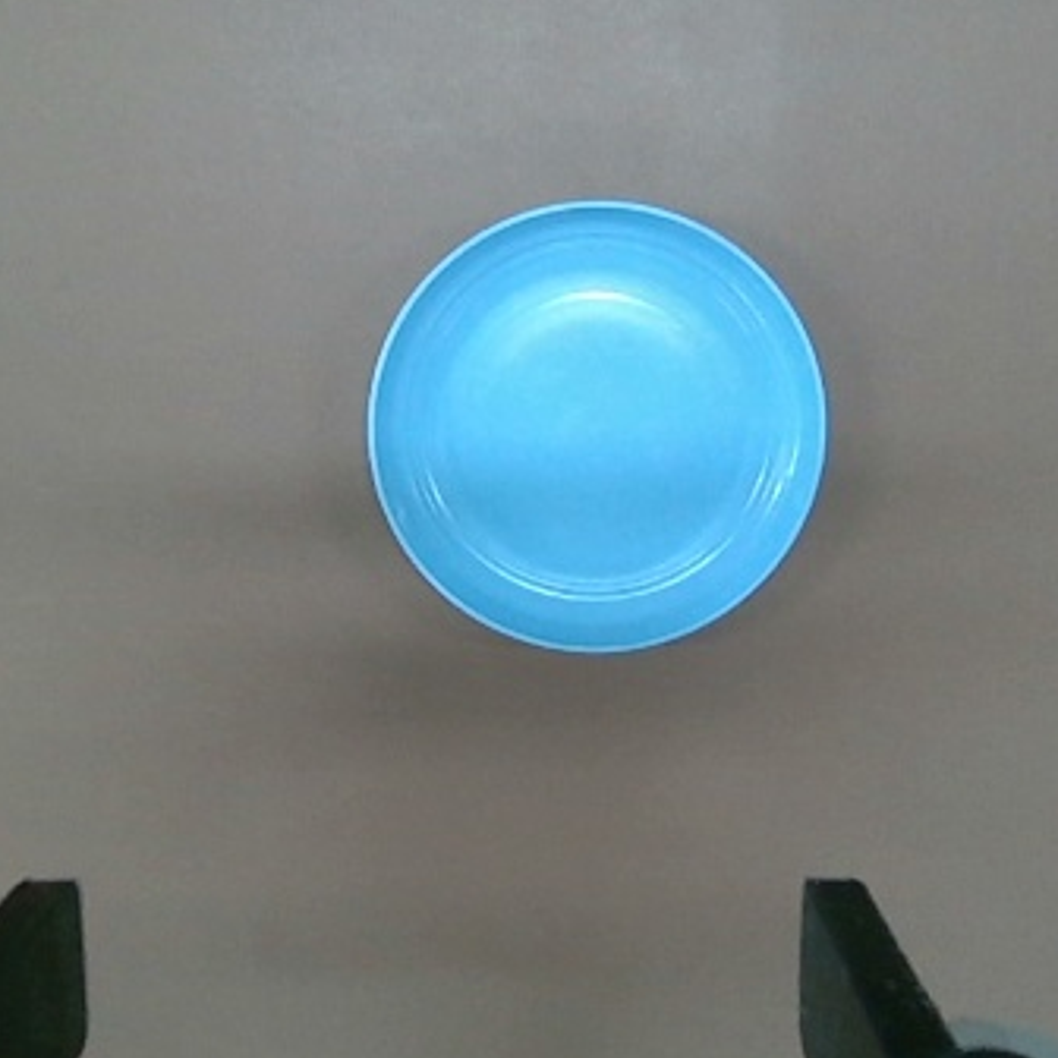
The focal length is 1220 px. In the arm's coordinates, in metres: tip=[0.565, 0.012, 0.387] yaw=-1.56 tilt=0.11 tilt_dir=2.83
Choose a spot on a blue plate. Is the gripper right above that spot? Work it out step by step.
Blue plate: pixel (593, 407)
Going straight down, the gripper lands at: (531, 416)
Offset right in the picture ≈ 0.027 m
Offset up in the picture ≈ 0.003 m
Picture right, in the arm's axes = (cos(yaw), sin(yaw)) = (cos(-1.56), sin(-1.56)) = (0.011, -1.000)
Picture up, in the arm's axes = (-sin(yaw), cos(yaw)) = (1.000, 0.011)
Move = offset right × picture right + offset up × picture up = 0.027 × (0.011, -1.000) + 0.003 × (1.000, 0.011) = (0.003, -0.027) m
Goal = tip + move = (0.565, 0.012) + (0.003, -0.027) = (0.568, -0.015) m
Length of the move = √(0.003² + (-0.027)²) = 0.027 m
Lined up (within 0.02 m)? 0.027 ≥ 0.02, so no
